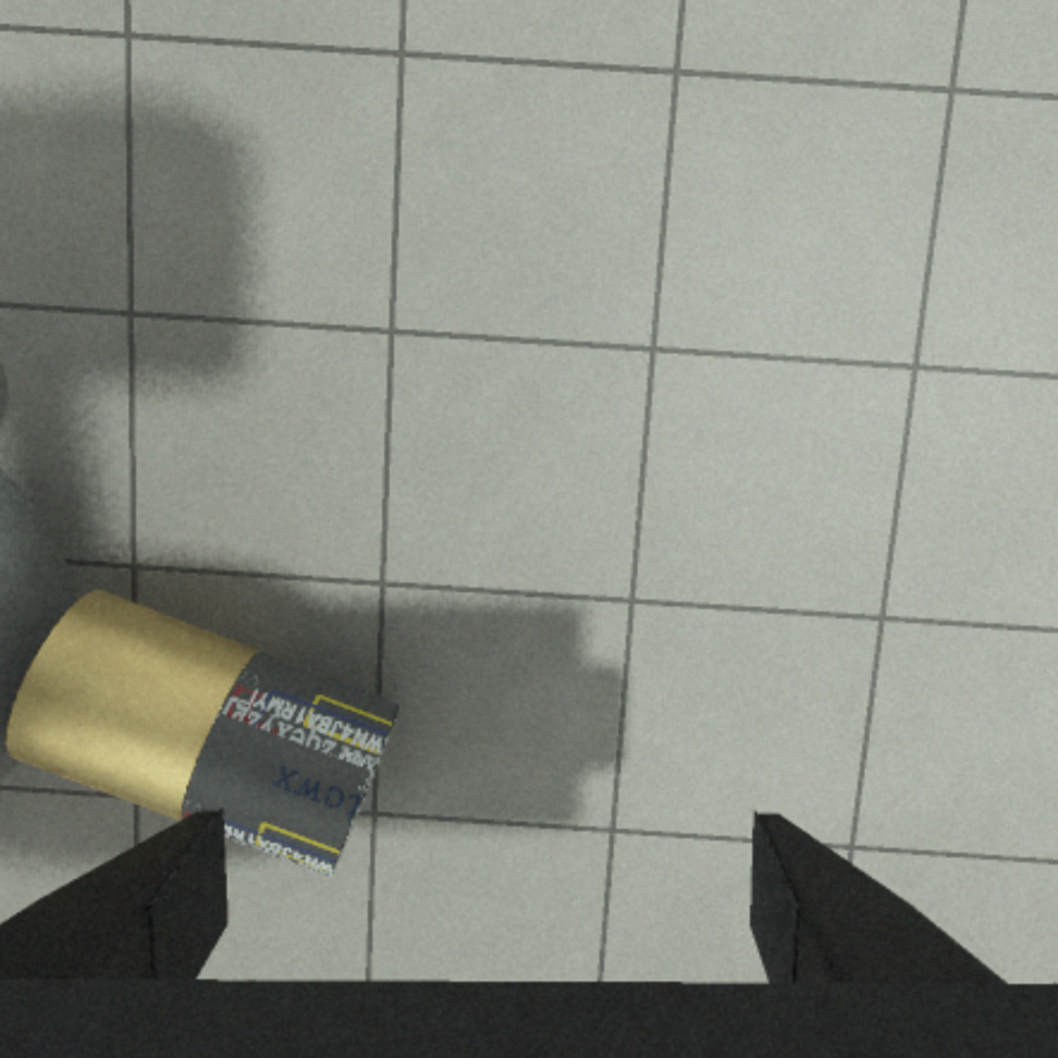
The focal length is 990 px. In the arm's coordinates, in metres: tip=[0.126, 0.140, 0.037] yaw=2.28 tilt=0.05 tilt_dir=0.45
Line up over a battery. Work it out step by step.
Battery: pixel (201, 729)
Where the gripper would land: (512, 704)
Gap right in the picture: about -0.052 m
Gap up in the picture: about 0.007 m, after correcting for the viewing angle (in raw pixels, the point is below the landing spot)
Picture right, in the arm's axes = (cos(yaw), sin(yaw)) = (cos(2.28), sin(2.28)) = (-0.651, 0.759)
Picture up, in the arm's axes = (-sin(yaw), cos(yaw)) = (-0.759, -0.651)
Move = gap right * picture right + gap up * picture up = -0.052 * (-0.651, 0.759) + 0.007 * (-0.759, -0.651) = (0.029, -0.044) m
Goal = tip + move = (0.126, 0.140) + (0.029, -0.044) = (0.155, 0.096) m
Length of the move = sqrt(0.029^2 + (-0.044)^2) = 0.053 m
Lined up before the move (within 0.02 m)? 0.053 >= 0.02, so no
